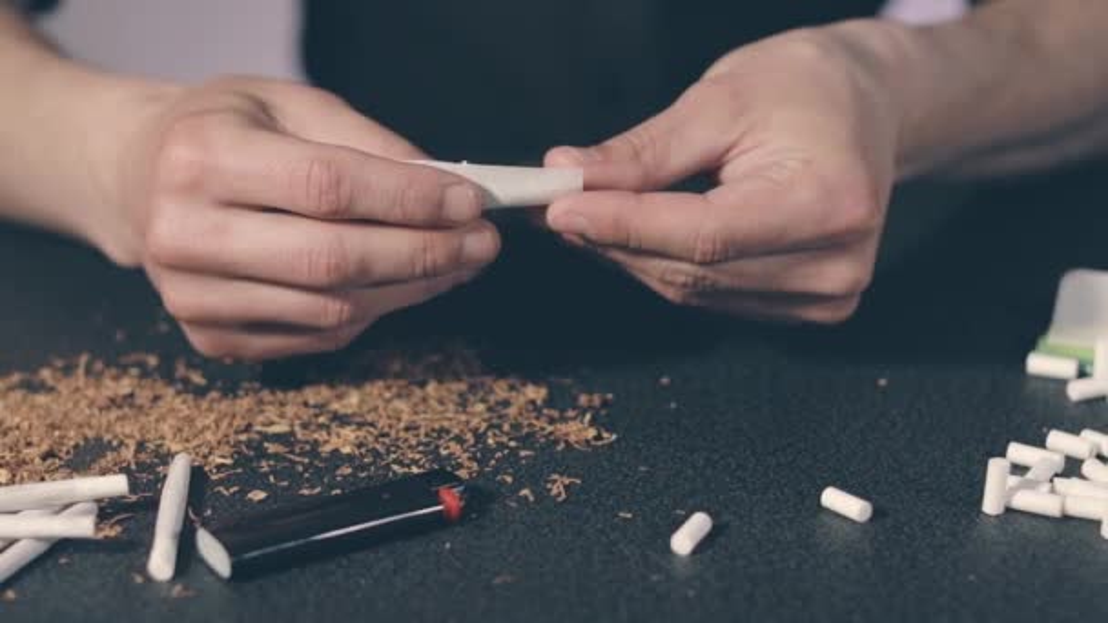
[request] From the camera, how far is the black lighter @ (x=332, y=525)? I need it in cm.
[reply] approx. 46 centimeters
[request] Estimate the physical length of the black lighter @ (x=332, y=525) from the picture. I need it in cm.
[reply] approx. 7 centimeters
